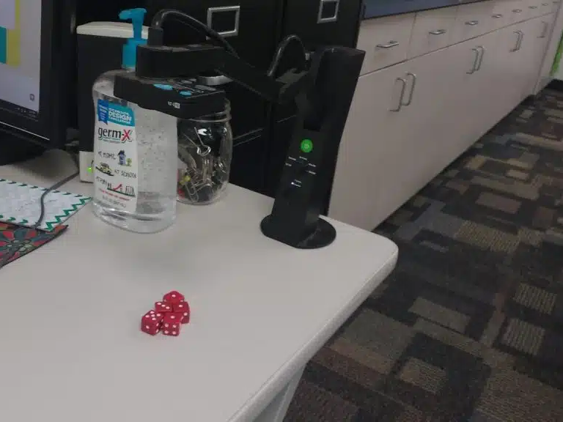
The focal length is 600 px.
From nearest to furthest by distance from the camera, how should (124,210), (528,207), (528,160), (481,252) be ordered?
(124,210), (481,252), (528,207), (528,160)

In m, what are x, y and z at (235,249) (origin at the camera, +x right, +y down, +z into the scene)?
(-0.05, 0.04, 0.63)

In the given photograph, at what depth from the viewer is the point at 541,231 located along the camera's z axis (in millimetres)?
2408

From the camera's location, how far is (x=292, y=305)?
55 cm

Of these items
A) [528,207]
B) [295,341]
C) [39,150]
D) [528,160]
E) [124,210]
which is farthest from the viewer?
[528,160]

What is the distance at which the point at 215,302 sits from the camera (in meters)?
0.53

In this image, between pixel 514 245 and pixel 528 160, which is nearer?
pixel 514 245

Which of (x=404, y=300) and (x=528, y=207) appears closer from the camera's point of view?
(x=404, y=300)

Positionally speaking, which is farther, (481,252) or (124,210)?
(481,252)

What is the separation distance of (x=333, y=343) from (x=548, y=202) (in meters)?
1.56

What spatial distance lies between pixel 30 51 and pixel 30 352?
1.21ft

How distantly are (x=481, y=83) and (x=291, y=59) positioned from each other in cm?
216

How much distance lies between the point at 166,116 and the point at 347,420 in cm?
99

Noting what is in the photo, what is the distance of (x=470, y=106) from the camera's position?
277cm

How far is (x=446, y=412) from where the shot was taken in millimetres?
1427

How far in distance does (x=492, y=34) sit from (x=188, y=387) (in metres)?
2.56

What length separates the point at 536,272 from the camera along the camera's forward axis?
2.08 meters

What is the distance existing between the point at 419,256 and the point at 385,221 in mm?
246

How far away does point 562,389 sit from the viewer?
156 cm

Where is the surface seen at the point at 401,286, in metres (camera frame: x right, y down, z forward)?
(0.38, 0.24, 1.92)

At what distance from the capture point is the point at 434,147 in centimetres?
246

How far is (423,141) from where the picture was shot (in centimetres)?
229

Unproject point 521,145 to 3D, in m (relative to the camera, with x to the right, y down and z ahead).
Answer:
(1.34, -0.37, 3.44)
